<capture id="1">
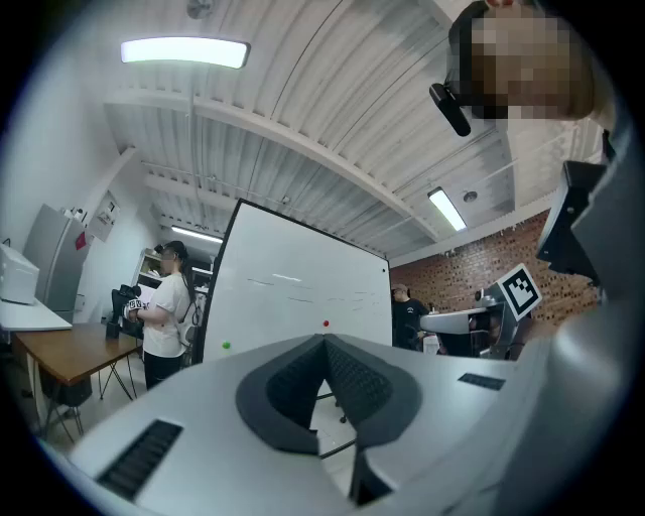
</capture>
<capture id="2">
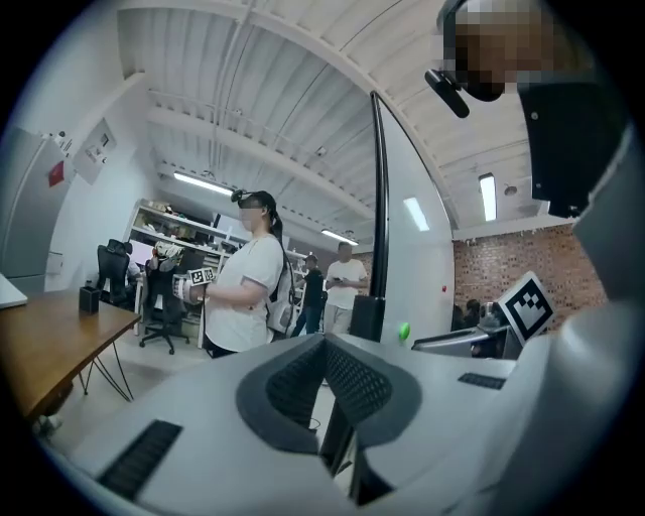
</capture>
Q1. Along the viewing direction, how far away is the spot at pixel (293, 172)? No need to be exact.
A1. 235 centimeters

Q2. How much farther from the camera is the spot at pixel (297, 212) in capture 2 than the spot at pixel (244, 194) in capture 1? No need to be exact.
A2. 181 centimeters

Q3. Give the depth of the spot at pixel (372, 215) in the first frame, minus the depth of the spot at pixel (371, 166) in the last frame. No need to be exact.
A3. 69 centimeters

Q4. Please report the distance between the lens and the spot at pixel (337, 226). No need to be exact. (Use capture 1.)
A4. 342 centimeters

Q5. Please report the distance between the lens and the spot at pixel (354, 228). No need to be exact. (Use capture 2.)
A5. 467 centimeters

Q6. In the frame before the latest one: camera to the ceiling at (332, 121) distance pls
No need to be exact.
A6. 138 centimeters

